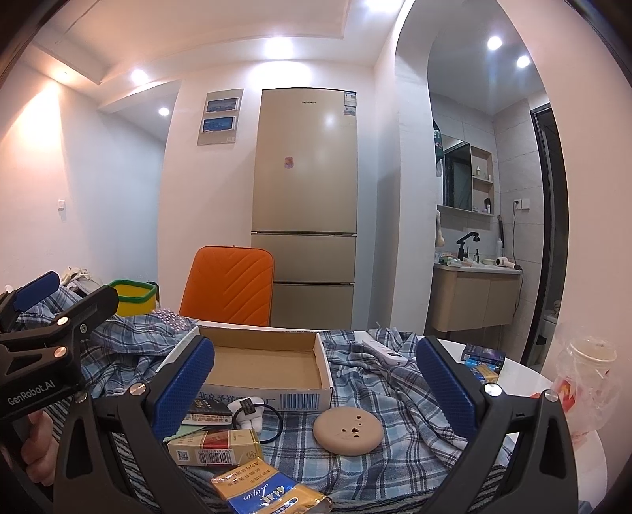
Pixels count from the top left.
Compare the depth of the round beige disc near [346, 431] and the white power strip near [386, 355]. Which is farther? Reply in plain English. The white power strip.
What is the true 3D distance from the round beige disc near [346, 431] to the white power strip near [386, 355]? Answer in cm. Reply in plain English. 17.9cm or so.
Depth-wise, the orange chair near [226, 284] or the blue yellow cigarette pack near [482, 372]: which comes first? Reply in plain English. It's the blue yellow cigarette pack.
